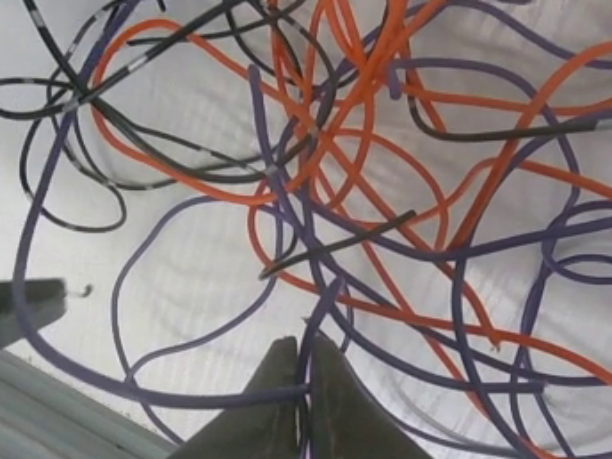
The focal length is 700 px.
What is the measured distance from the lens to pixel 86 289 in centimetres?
24.1

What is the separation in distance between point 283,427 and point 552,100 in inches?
4.54

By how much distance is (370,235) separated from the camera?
0.198 metres

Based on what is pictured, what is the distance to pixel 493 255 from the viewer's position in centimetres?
18.7

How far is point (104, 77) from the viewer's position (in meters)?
0.212

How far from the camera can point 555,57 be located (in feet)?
0.557

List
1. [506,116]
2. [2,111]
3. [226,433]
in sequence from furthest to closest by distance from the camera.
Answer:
1. [2,111]
2. [506,116]
3. [226,433]

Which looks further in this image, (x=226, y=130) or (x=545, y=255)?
(x=226, y=130)

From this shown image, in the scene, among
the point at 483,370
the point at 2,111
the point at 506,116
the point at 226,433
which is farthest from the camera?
the point at 2,111

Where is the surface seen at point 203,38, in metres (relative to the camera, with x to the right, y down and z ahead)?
(-0.028, -0.053, 0.197)

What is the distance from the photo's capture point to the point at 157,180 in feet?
0.712

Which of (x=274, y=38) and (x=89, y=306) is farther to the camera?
(x=89, y=306)

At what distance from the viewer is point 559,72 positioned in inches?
6.70

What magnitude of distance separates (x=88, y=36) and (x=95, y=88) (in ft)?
0.049

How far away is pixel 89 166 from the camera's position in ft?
0.734

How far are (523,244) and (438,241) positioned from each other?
23 mm

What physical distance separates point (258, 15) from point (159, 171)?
0.186ft

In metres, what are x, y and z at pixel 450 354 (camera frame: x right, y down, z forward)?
(0.043, 0.036, 0.201)

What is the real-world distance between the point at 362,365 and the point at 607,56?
10.9cm

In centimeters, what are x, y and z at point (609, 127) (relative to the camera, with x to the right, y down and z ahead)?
(7.1, -2.4, 16.3)

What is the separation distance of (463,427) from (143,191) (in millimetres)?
123

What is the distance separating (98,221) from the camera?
0.230 metres

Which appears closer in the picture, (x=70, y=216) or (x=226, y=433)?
(x=226, y=433)
